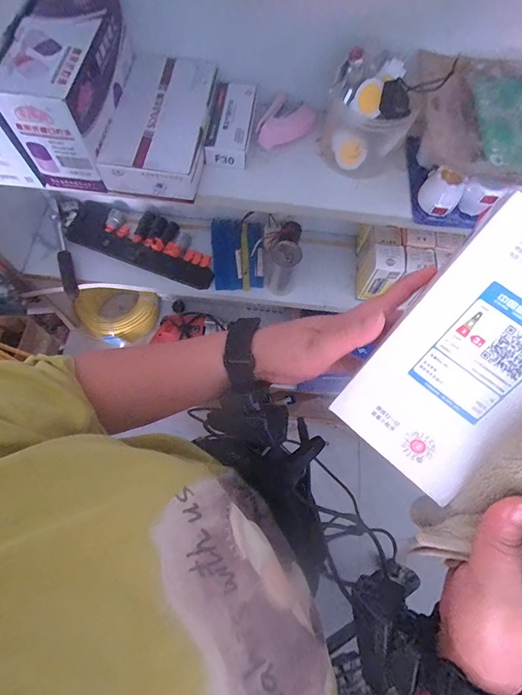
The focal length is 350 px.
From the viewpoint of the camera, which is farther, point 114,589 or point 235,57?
point 235,57

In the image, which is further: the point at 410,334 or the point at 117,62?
the point at 117,62

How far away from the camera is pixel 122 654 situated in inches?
6.13

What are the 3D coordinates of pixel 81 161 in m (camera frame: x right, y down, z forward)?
(-0.224, -0.233, 0.438)

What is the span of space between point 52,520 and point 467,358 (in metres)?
0.25

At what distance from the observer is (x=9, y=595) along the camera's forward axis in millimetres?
143

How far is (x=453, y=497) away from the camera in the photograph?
0.23 m

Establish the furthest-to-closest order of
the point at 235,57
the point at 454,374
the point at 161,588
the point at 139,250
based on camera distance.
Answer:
the point at 139,250
the point at 235,57
the point at 454,374
the point at 161,588

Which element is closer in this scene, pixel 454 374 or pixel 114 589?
pixel 114 589

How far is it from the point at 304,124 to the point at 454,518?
20.67 inches

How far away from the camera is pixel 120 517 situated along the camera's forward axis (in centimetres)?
19.4

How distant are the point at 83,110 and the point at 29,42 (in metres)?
0.09

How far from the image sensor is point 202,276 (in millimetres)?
792

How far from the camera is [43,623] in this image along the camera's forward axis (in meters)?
0.14

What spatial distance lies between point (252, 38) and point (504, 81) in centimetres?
33.1

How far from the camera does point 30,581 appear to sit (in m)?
0.15

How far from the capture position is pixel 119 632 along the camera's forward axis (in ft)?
0.53

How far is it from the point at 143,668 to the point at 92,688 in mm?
22

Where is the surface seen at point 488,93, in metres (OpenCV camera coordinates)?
(0.281, -0.314, 0.432)

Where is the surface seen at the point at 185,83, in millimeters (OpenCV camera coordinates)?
(-103, -361, 479)

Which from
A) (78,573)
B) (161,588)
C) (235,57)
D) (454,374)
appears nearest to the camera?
(78,573)

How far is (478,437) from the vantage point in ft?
0.72

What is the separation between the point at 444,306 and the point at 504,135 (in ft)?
1.08
